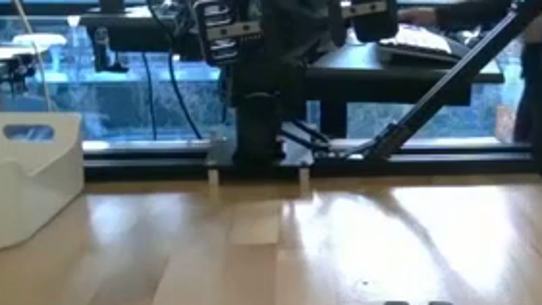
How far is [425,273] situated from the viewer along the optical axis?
508 mm

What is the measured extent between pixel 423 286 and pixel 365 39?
25.3 centimetres

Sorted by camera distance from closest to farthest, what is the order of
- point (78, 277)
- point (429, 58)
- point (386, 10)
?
point (78, 277), point (386, 10), point (429, 58)

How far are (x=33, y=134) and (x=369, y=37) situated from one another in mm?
397

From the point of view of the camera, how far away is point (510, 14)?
715mm

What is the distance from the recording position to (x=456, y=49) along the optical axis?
1204mm

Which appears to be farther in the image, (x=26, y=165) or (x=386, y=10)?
(x=26, y=165)

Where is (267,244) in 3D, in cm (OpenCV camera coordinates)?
(-0.2, 8.5, 58.1)

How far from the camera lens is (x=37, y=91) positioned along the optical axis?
2.618 metres

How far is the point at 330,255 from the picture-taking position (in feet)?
1.809

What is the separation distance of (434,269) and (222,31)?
288 mm

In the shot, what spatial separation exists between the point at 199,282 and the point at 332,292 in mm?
110

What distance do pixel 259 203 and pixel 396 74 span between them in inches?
19.71

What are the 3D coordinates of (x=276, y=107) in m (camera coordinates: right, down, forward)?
(0.010, -0.051, 0.745)

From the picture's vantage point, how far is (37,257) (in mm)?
575

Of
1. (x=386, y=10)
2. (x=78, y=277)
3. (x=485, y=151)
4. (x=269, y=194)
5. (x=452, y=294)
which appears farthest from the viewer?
(x=485, y=151)

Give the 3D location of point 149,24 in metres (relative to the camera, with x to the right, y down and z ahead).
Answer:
(-0.214, -0.230, 1.219)

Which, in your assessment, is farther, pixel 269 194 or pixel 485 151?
pixel 485 151

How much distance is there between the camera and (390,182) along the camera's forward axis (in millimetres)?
739

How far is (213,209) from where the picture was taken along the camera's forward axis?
67.2 centimetres

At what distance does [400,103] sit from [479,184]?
40.0cm

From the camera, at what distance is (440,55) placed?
1.128 meters

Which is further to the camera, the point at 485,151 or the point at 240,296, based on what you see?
the point at 485,151
